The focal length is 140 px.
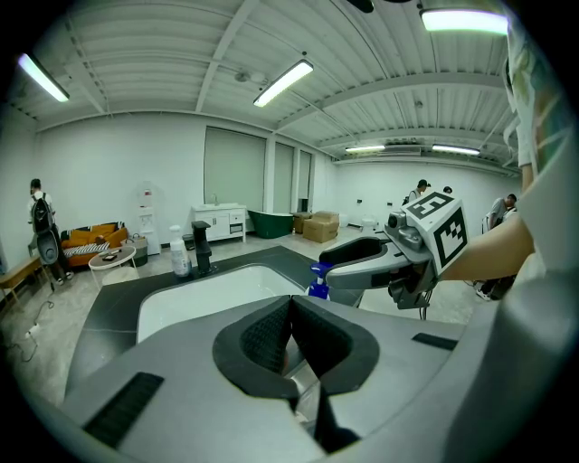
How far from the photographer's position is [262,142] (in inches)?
131.07

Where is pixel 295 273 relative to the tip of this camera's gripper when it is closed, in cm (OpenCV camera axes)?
(1.3, 11.1, 39.8)

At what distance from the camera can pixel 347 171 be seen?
500.8 cm

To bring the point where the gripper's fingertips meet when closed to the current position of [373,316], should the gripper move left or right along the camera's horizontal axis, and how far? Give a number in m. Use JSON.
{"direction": "right", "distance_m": 0.038}

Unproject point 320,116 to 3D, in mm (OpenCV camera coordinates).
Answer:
(706, -2616, 2554)

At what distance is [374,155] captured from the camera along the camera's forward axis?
3.93 metres

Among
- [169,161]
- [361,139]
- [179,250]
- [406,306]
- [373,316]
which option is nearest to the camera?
[373,316]

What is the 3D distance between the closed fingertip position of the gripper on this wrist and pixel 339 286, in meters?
0.07

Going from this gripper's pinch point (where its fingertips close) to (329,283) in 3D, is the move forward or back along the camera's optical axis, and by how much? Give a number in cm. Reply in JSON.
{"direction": "forward", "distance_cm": 4.5}

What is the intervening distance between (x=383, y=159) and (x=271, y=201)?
3.90m

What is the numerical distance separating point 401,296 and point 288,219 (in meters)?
3.51

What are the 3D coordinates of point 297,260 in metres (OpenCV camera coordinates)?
(0.033, 0.138, 0.608)

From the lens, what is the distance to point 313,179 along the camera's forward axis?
459.5 centimetres

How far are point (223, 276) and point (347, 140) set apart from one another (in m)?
4.49

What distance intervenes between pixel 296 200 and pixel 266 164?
146.9cm

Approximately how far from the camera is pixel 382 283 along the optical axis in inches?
5.37

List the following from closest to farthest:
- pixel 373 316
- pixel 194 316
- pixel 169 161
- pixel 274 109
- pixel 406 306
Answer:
pixel 373 316 → pixel 406 306 → pixel 194 316 → pixel 169 161 → pixel 274 109

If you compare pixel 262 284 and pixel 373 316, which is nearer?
pixel 373 316

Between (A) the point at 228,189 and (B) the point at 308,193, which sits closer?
(A) the point at 228,189

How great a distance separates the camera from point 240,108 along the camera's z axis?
2267 mm

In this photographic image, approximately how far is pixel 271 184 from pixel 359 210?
3479mm

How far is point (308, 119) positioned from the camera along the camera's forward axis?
275.8cm

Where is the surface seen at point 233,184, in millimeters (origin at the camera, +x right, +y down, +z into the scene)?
(-1366, -1117, 3124)

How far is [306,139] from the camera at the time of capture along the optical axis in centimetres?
378.1

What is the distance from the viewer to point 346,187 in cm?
517.0

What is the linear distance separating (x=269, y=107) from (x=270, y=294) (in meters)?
3.43
